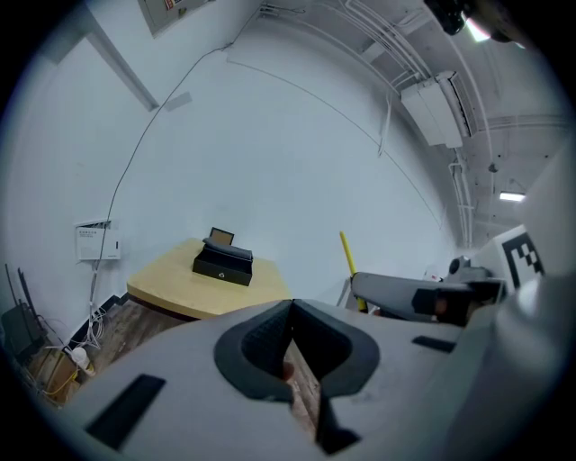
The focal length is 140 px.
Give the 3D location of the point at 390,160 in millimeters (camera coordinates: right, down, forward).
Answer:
(1153, -803, 1241)

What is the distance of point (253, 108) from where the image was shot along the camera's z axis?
2.493 ft

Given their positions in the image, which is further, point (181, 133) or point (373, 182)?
point (373, 182)

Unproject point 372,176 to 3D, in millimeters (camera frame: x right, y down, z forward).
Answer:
(823, -544, 1172)

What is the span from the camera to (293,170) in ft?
3.05

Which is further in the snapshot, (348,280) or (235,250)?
(348,280)

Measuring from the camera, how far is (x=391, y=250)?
4.745 feet

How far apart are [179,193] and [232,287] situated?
0.70 meters

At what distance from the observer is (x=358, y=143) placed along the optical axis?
42.34 inches

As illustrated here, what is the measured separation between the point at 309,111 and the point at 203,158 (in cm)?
88.8

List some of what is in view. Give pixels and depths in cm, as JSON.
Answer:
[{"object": "box", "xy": [221, 261], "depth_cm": 59.8}]

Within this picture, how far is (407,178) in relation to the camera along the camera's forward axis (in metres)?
1.39

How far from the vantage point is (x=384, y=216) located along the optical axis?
1.31m

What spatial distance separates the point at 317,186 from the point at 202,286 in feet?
3.13

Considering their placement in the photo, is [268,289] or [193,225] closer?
[268,289]

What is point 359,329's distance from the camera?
0.06 m

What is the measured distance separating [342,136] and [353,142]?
13.0 cm

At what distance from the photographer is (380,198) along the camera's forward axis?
1249 millimetres
